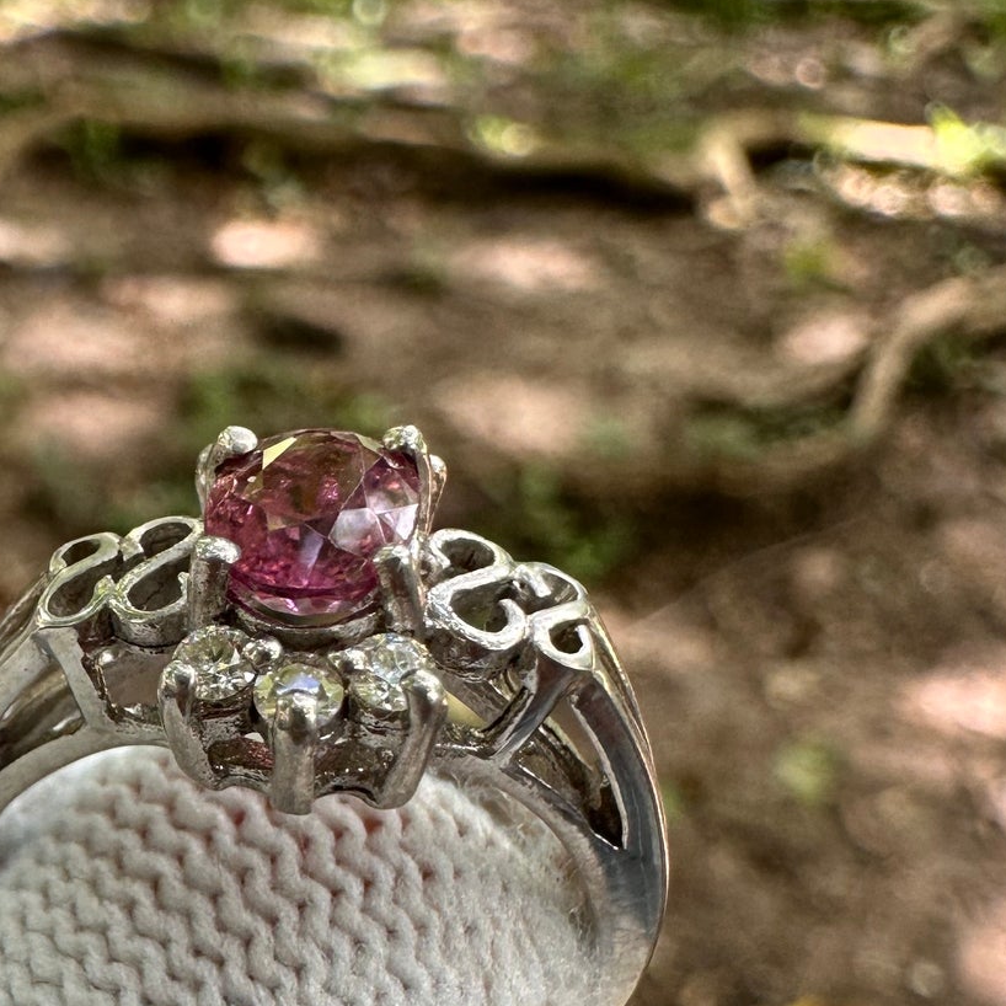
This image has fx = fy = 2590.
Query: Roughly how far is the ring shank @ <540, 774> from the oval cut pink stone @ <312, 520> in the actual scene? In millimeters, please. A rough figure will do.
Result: approximately 10 mm
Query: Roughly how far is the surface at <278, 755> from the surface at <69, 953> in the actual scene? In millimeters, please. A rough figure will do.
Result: approximately 8 mm
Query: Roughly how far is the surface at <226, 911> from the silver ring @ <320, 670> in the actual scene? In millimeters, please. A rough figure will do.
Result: approximately 7 mm
